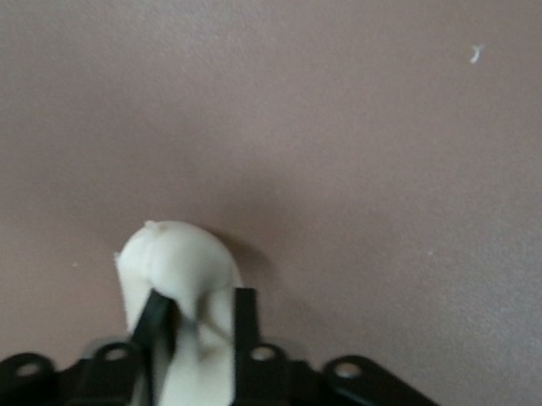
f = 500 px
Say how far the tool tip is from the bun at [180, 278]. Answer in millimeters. Approx. 27mm
